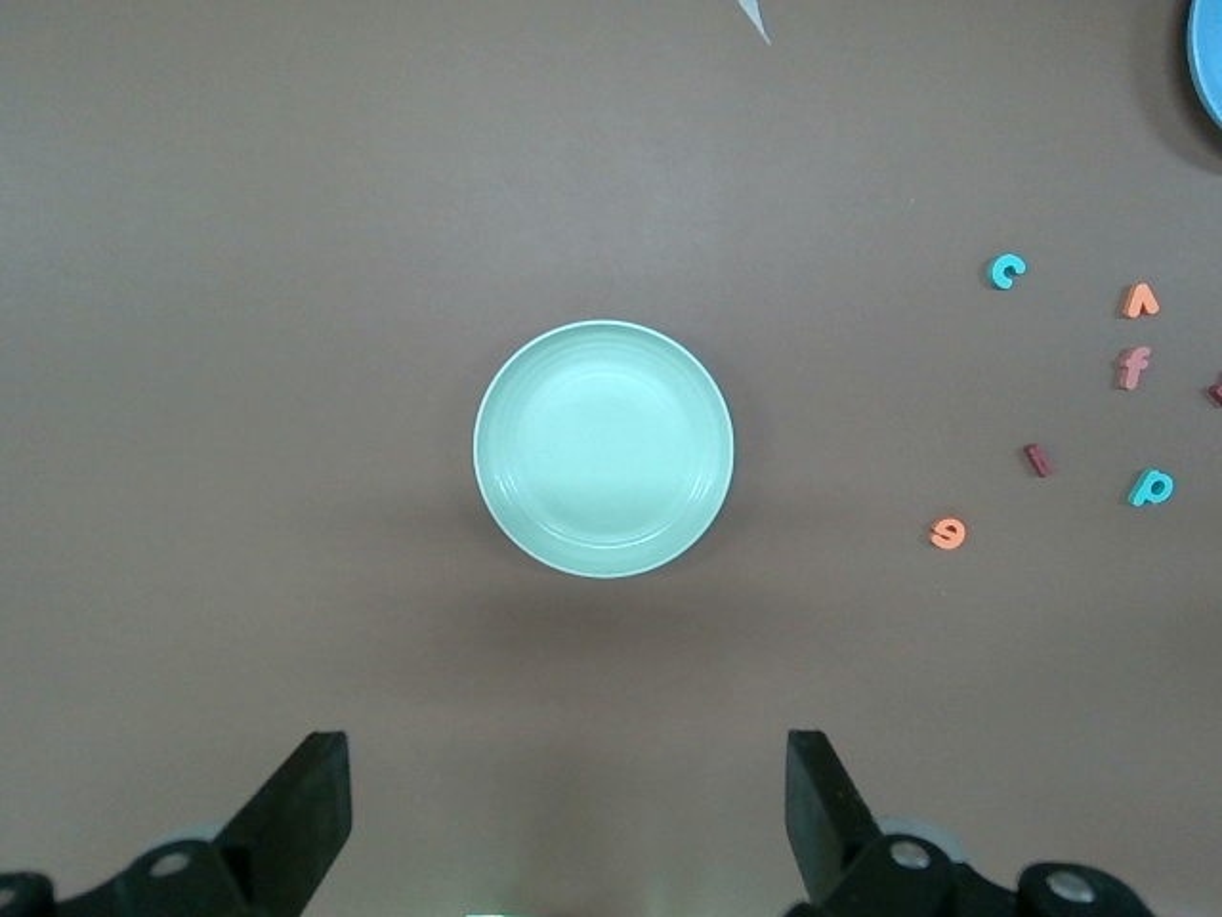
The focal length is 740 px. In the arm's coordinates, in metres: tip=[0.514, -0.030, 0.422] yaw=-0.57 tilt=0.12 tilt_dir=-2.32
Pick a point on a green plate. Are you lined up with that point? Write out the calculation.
Green plate: at (604, 434)
Spot straight below the gripper: (615, 433)
Error right in the image ≈ -0.009 m
Error up in the image ≈ 0.000 m
Image right, in the arm's axes = (cos(yaw), sin(yaw)) = (cos(-0.57), sin(-0.57)) = (0.842, -0.540)
Image up, in the arm's axes = (-sin(yaw), cos(yaw)) = (0.540, 0.842)
Move = error right * image right + error up * image up = -0.009 * (0.842, -0.540) + 0.000 * (0.540, 0.842) = (-0.008, 0.005) m
Goal = tip + move = (0.514, -0.030) + (-0.008, 0.005) = (0.506, -0.025) m
Distance to move = sqrt((-0.008)^2 + 0.005^2) = 0.009 m
Lined up (within 0.02 m)? 0.009 < 0.02, so yes
